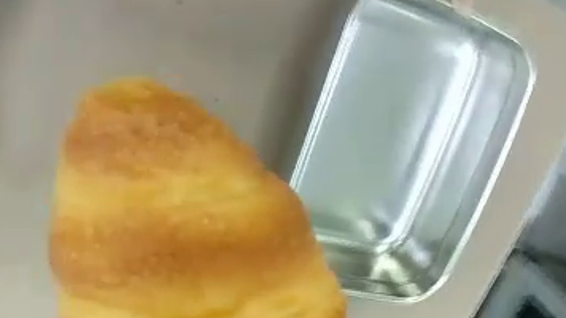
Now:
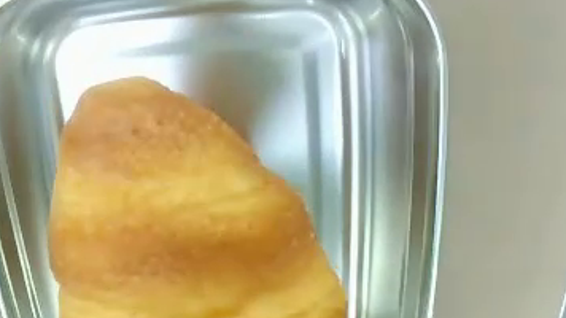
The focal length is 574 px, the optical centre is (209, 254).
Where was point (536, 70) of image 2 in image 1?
[545, 106]
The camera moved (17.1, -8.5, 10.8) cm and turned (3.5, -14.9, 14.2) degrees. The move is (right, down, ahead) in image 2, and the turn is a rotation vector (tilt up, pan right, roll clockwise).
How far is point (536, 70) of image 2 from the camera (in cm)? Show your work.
In image 1: (545, 106)
Lens distortion: too large to triangulate
Estimated depth ≈ 18.5 cm
